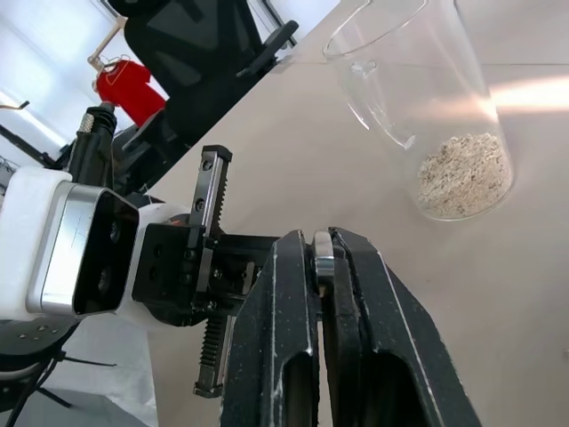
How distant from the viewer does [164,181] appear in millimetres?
604

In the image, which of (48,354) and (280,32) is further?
(280,32)

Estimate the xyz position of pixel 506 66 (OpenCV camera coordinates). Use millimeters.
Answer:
(179, -117, 274)

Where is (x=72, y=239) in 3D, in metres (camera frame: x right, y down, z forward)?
(-0.065, 0.008, 0.109)

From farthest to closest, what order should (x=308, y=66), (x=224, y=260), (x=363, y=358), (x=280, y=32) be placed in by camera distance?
(x=280, y=32) > (x=308, y=66) > (x=224, y=260) > (x=363, y=358)

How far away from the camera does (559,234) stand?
175 mm

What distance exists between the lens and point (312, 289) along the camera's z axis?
0.234 feet

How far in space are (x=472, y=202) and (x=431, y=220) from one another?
29 mm

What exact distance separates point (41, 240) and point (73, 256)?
11 mm

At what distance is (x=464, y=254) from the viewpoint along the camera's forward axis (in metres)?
0.199

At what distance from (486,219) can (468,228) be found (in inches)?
0.44

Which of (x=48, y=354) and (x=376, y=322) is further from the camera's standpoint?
(x=48, y=354)

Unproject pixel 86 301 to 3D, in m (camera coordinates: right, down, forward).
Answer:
(-0.062, 0.028, 0.112)

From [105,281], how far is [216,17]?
3.626ft

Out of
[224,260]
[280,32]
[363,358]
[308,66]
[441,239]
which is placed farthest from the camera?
[280,32]

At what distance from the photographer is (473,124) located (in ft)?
0.609

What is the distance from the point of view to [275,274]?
0.235 feet

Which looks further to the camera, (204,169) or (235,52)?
(235,52)

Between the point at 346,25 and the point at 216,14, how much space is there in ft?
3.317

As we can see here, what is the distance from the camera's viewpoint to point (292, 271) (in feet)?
0.235

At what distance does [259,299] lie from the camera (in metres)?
0.067

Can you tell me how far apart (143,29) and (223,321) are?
1.207 m

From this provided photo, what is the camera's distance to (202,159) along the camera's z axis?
17.1 cm
